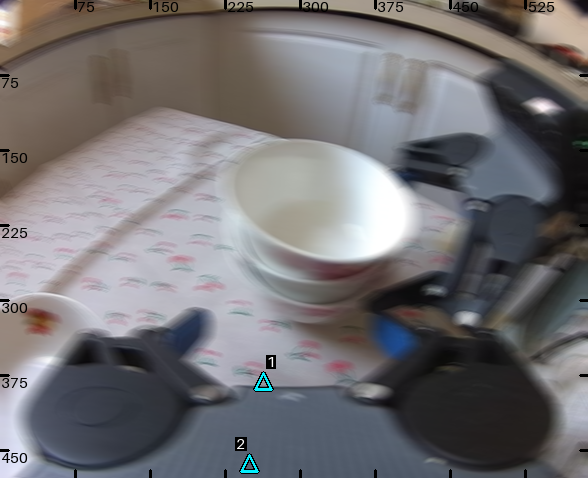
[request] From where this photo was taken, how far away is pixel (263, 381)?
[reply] 6.2 inches
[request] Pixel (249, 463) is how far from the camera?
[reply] 1.4 inches
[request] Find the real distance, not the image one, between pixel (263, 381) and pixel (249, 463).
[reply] 5.2 inches
